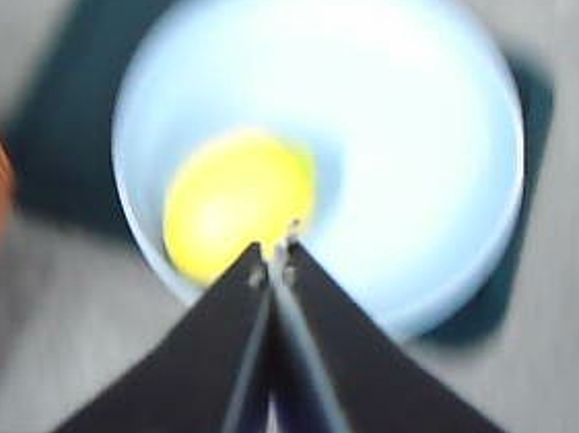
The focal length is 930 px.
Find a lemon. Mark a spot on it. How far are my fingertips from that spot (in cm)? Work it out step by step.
Where the fingertips would meet: at (281, 308), depth ≈ 12.3 cm
Lemon: at (246, 190), depth ≈ 40.3 cm
Ahead = object depth - fingertip depth = 40.3 - 12.3 = 28.0 cm
Right of the fingertips ≈ -1.3 cm
Down from the fingertips ≈ 1.6 cm
Straight-line distance = √(ahead² + right² + down²) = √(28.0² + (-1.3)² + 1.6²) = 28.1 cm
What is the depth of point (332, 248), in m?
0.445
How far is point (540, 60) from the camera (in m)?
0.493
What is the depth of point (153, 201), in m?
0.442
